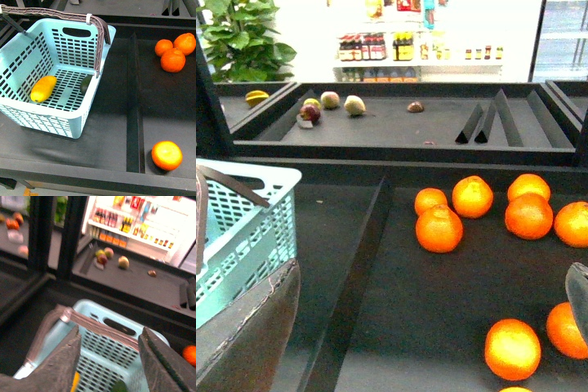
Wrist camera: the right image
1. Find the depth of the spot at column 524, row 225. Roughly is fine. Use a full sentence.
The depth of the spot at column 524, row 225 is 663 mm.
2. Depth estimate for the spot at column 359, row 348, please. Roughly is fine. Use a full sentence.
The image puts the spot at column 359, row 348 at a depth of 519 mm.
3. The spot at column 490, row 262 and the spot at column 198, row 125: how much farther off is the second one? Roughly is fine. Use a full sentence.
With the spot at column 490, row 262 set to zero depth, the spot at column 198, row 125 sits at 259 mm.
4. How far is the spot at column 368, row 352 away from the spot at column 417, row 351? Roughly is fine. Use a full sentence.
The estimated distance from the spot at column 417, row 351 to the spot at column 368, row 352 is 78 mm.
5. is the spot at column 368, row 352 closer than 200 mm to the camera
No
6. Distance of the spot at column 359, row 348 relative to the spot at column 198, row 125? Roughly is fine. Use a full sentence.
The distance separating the spot at column 198, row 125 and the spot at column 359, row 348 is roughly 754 mm.
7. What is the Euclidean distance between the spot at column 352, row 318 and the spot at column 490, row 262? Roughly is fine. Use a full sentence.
The 3D distance between the spot at column 352, row 318 and the spot at column 490, row 262 comes to 293 mm.
